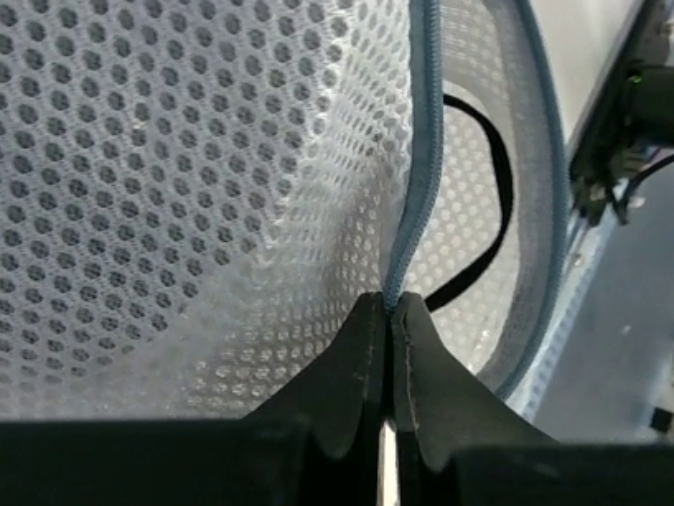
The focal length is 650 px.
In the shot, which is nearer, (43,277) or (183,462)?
(183,462)

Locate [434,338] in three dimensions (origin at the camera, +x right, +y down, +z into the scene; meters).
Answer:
(0.017, 0.015, 0.113)

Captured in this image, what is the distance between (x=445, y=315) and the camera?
1.128ft

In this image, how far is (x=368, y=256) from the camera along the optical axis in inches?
5.92

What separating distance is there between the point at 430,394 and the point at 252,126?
0.06 m

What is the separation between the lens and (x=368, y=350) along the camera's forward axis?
0.349ft

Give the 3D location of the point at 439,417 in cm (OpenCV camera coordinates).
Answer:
(1.3, 2.0, 7.9)

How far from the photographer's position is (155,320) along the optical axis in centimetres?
13.8

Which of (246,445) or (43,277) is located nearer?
(246,445)

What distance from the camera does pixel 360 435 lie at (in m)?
0.07

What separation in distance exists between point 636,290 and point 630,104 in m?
0.25

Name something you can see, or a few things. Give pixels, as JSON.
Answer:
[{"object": "small black fabric bra", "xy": [505, 187]}]

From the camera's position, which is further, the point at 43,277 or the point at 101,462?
the point at 43,277

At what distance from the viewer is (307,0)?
0.11 meters

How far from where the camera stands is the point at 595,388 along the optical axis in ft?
1.96

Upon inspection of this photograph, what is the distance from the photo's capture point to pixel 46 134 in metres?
0.12
